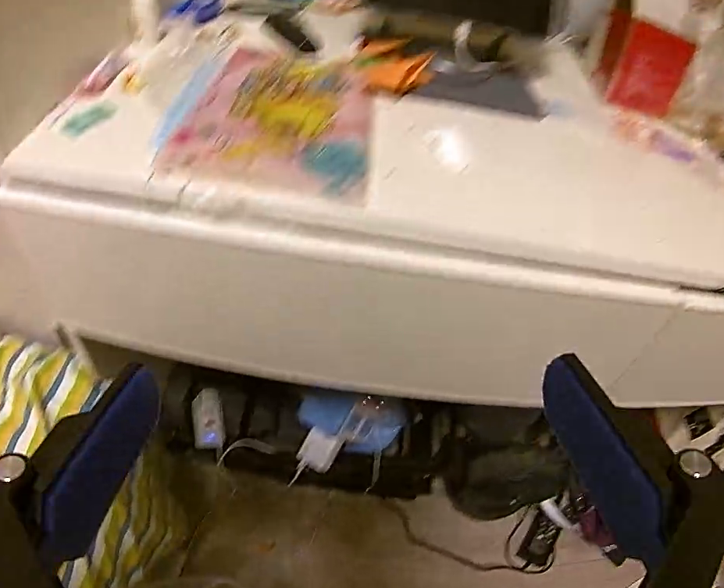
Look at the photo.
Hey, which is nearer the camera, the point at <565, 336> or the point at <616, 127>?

the point at <565, 336>

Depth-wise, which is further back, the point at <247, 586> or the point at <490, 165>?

the point at <247, 586>

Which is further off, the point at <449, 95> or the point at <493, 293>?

the point at <449, 95>

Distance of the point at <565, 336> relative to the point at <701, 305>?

130 mm

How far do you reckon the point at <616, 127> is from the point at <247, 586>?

967 mm

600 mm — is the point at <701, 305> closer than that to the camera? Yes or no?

yes

